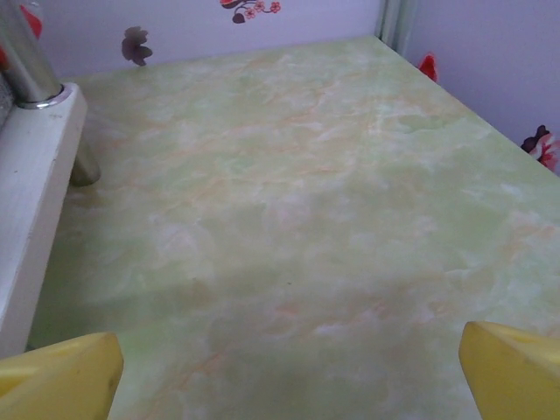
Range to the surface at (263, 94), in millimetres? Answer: 343 mm
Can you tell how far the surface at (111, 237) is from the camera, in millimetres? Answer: 218 mm
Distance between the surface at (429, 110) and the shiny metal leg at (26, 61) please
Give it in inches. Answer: 12.2 in
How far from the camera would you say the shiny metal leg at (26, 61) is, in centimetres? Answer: 19.2 cm
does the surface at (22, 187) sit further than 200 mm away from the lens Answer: no
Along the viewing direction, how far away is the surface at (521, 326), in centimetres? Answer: 17.2 cm
